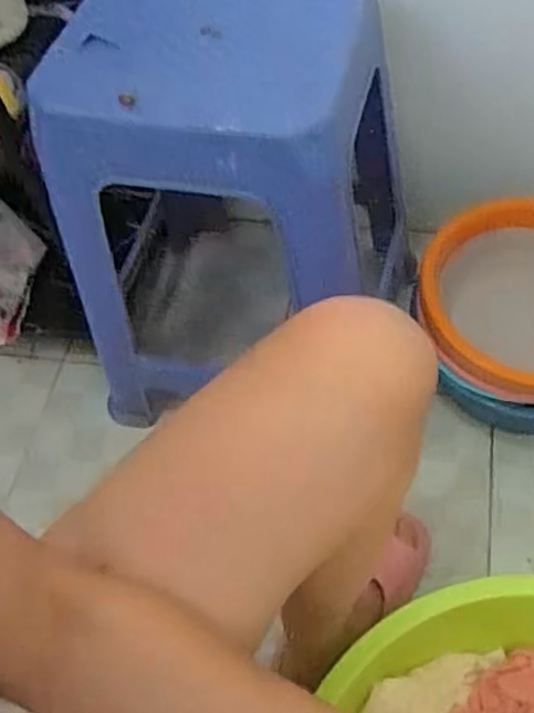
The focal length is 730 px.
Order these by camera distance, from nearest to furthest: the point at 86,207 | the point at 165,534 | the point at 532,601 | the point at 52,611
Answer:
the point at 52,611 → the point at 165,534 → the point at 532,601 → the point at 86,207

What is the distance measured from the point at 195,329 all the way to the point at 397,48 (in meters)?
0.455

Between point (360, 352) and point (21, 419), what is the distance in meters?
0.679

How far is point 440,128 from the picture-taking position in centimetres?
104.0

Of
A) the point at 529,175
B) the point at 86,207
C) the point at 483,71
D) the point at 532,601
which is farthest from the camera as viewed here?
the point at 529,175

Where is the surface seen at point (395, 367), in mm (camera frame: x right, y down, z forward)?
(74, 7, 410)

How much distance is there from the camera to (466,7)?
0.868m

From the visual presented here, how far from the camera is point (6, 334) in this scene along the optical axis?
95.0cm

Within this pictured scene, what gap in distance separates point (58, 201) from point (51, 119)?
8.7 cm

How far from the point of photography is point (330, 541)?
44.8 cm

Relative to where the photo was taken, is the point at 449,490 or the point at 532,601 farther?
the point at 449,490

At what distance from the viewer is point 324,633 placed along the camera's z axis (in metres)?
0.629

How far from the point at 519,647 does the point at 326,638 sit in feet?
0.667

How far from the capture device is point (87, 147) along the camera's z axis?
2.176ft

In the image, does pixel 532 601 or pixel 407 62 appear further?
pixel 407 62

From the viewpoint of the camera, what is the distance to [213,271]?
106.3cm

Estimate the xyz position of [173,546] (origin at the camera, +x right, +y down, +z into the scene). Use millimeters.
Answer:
(-55, 116, 449)

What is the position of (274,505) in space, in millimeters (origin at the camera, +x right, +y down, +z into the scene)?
(6, 90, 438)

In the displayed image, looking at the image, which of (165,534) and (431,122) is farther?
(431,122)

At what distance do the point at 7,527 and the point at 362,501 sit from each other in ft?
0.634

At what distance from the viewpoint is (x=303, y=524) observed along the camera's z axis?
438 mm

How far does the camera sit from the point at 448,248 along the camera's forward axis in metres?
0.965

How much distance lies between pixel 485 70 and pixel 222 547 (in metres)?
0.766
